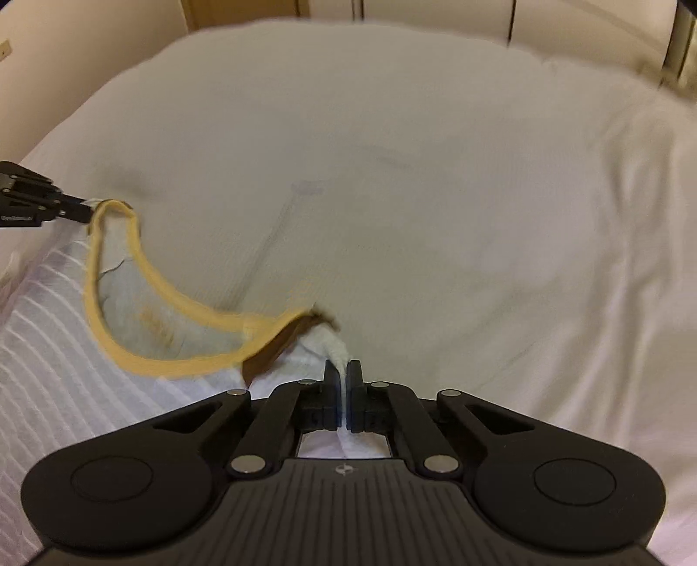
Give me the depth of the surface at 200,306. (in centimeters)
roughly 19.9cm
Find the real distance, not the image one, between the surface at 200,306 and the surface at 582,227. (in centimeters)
roughly 29.5cm
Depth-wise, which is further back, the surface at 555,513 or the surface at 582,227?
the surface at 582,227
